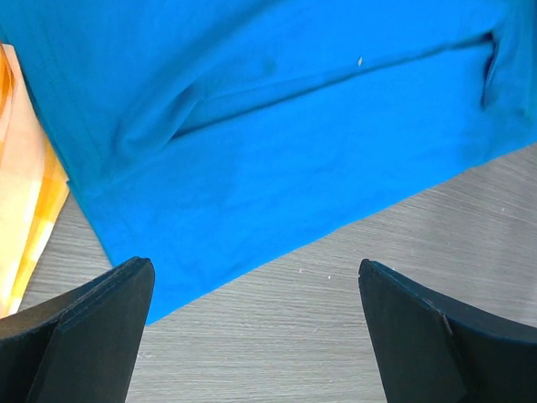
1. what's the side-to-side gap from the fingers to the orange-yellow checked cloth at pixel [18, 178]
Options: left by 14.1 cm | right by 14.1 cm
left by 14.1 cm
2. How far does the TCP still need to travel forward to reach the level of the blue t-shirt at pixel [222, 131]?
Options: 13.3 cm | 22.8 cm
13.3 cm
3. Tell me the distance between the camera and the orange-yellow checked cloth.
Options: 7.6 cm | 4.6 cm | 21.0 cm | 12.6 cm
21.0 cm
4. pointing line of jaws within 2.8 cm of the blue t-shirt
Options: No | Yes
No
